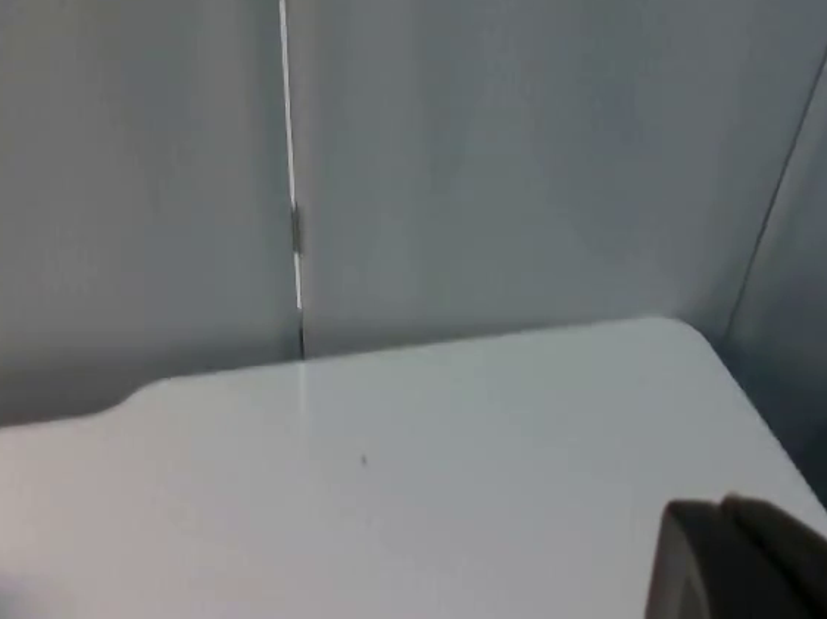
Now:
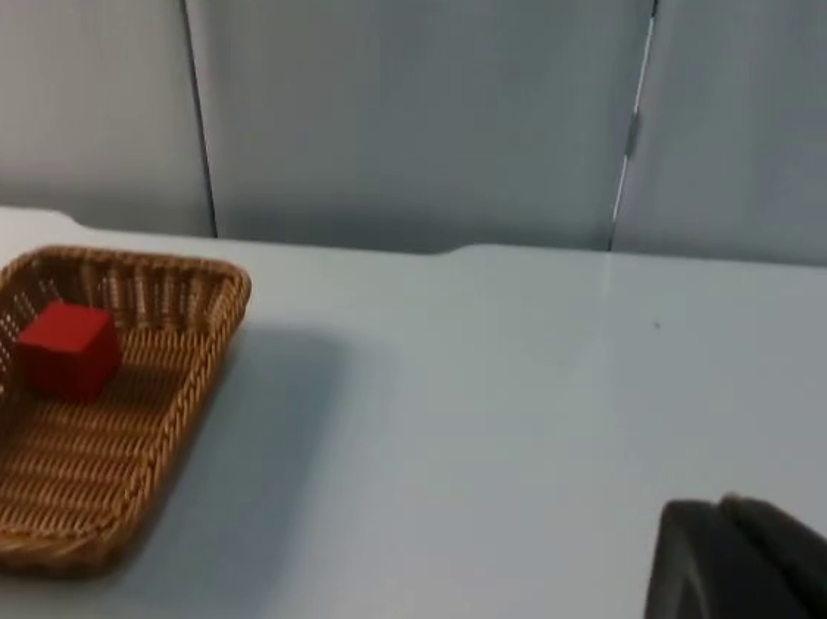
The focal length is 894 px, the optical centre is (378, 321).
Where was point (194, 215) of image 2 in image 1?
out of view
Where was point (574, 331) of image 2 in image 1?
[278, 478]
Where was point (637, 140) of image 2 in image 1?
[304, 238]
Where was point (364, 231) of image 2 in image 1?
[18, 381]
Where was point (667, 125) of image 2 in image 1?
[330, 220]
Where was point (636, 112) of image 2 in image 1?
[295, 206]
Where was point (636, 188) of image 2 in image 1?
[315, 284]
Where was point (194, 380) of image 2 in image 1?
out of view
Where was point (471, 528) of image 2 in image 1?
out of view
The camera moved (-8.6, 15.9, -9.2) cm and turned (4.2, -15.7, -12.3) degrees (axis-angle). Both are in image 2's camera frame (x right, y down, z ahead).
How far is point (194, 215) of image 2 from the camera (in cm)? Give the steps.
Same point in image 1: out of view, so can't triangulate
Depth by eye ~ 94.0 cm
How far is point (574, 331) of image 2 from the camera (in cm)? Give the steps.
Same point in image 1: (278, 478)
Lens distortion: small
Corrected for the turn = (278, 478) rotated by (-4.2, 15.7, 12.3) degrees = (484, 548)
Disparity in y = 548 - 331 = 217 px
Pixels from centre = 548 - 321 = 227 px
Depth = (focal length * move down - pixels from centre * move ahead) / disparity = (894 * 15.9 - 227 * (-9.2)) / 217 = (14214.6 - (-2088.4)) / 217 = 16303 / 217 = 75.1 cm
